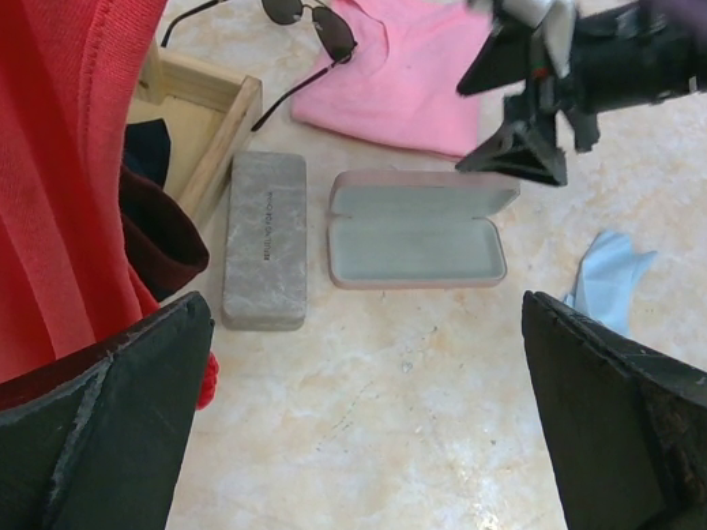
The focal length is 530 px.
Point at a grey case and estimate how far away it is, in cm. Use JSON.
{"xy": [264, 267], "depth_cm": 42.8}
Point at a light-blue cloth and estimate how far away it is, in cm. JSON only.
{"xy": [612, 267], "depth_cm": 52.3}
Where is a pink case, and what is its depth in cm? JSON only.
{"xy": [406, 229], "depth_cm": 50.9}
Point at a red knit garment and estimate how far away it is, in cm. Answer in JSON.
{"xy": [64, 36], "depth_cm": 9.4}
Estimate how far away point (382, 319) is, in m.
0.460
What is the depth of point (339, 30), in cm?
56.0
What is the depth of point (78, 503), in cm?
8.2
